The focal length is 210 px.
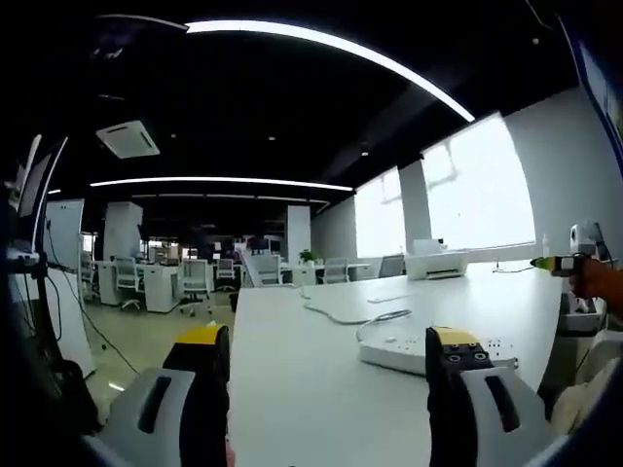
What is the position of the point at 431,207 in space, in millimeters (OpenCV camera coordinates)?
(1882, -485, 3207)

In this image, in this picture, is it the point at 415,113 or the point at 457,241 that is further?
the point at 457,241

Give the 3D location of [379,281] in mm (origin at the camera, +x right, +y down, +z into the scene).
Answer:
(376, 314, 1335)

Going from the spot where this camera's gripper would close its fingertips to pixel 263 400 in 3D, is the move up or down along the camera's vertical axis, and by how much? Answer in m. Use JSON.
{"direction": "down", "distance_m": 0.137}

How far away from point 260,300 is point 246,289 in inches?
13.70

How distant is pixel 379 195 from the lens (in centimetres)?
463.0

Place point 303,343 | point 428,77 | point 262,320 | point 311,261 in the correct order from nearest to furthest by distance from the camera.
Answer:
1. point 303,343
2. point 262,320
3. point 428,77
4. point 311,261

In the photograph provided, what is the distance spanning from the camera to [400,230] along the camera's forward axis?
3.98m

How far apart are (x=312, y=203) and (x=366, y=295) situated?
607.7 cm

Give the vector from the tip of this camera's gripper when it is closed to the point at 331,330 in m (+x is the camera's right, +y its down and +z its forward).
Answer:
(0.020, 0.167, 0.310)

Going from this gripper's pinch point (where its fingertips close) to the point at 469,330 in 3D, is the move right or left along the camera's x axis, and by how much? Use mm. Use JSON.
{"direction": "right", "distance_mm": 297}

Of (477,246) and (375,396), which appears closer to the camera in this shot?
(375,396)

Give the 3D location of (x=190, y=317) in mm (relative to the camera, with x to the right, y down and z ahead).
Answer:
(-2094, 1288, 2521)

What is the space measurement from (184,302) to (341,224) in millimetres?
4747

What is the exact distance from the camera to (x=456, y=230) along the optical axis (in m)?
2.75

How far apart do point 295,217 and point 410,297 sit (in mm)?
5921

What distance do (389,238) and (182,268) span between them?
163.71 inches

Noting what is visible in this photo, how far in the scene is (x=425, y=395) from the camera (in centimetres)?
15.5

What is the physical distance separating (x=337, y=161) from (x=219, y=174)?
8.745 feet

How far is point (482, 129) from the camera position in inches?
82.98

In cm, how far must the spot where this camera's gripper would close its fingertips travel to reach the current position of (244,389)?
17.9

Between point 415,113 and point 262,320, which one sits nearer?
point 262,320

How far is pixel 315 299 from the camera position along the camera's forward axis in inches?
32.47

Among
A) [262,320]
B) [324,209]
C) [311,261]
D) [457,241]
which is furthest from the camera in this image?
[324,209]

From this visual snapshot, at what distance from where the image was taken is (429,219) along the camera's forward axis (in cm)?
320.1

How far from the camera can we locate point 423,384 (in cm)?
17.8

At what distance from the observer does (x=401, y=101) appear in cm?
222.1
